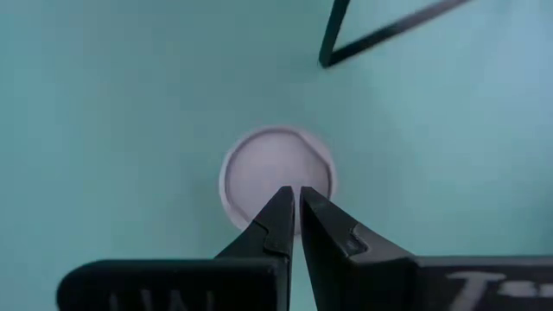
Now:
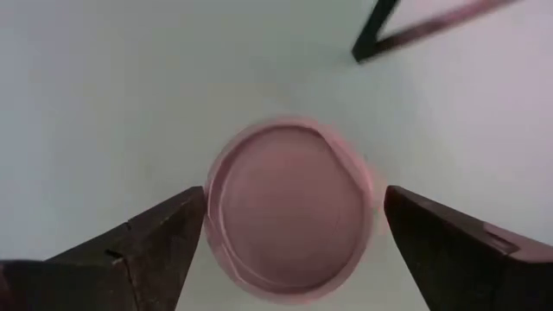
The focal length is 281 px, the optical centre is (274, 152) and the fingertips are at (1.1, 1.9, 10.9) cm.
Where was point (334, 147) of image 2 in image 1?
[307, 141]
